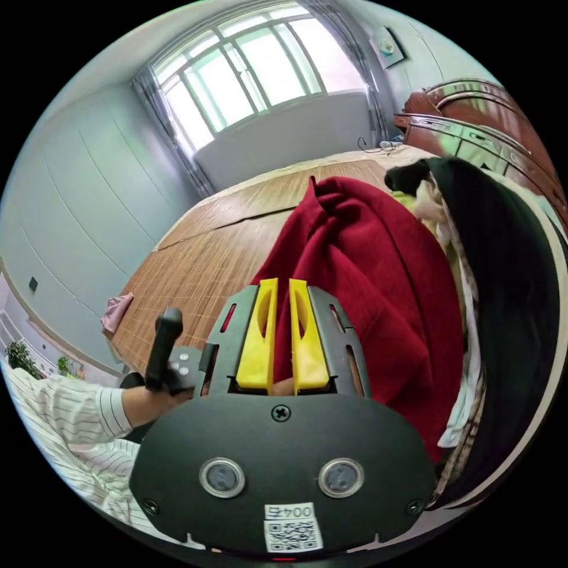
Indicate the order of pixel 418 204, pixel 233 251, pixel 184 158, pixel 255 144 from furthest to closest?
pixel 184 158
pixel 255 144
pixel 233 251
pixel 418 204

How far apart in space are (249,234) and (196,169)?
7.254 ft

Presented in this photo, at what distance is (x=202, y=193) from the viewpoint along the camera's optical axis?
2.134 m

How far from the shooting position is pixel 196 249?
0.773 m

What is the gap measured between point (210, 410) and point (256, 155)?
2.165 m

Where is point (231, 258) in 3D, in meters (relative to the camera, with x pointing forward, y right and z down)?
(0.589, -0.199, -0.119)

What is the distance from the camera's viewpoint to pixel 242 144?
4.644ft

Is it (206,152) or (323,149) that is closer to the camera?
(323,149)

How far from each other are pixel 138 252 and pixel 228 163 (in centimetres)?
157.3

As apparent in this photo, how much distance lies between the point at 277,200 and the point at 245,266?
1.533 ft

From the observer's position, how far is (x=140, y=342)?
0.493 metres

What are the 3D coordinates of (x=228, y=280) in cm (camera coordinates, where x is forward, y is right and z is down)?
(51.3, -18.4, -3.1)

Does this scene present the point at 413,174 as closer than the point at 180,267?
Yes

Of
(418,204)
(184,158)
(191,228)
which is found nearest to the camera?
(418,204)

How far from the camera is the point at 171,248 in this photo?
973 millimetres

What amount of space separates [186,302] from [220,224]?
1.724 ft

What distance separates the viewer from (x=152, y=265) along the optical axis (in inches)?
37.30

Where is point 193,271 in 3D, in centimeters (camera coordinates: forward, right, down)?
(64.2, -39.4, -8.1)

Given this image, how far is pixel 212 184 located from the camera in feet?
6.751

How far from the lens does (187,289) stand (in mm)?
579

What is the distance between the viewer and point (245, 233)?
0.670 meters

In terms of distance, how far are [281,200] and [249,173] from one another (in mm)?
1462
